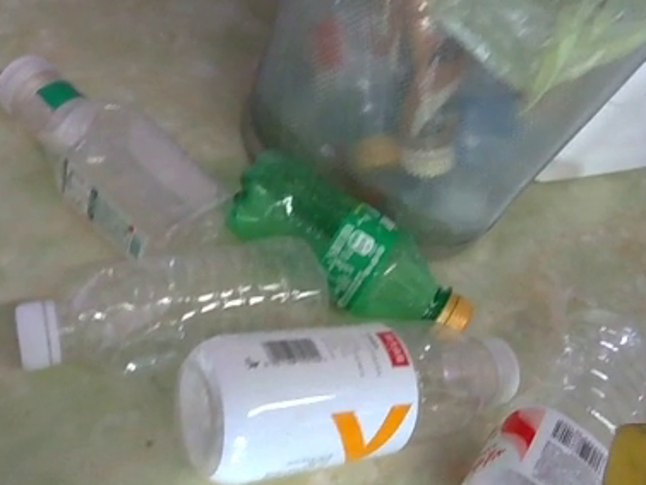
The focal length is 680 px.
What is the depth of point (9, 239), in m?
0.379
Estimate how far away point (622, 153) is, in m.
0.616
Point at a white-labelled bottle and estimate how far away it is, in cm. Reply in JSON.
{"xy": [285, 401], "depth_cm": 29.0}
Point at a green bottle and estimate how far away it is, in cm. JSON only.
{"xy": [376, 268], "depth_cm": 38.6}
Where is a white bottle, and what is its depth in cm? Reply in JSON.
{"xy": [125, 173], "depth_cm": 37.7}
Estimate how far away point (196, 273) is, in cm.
34.2
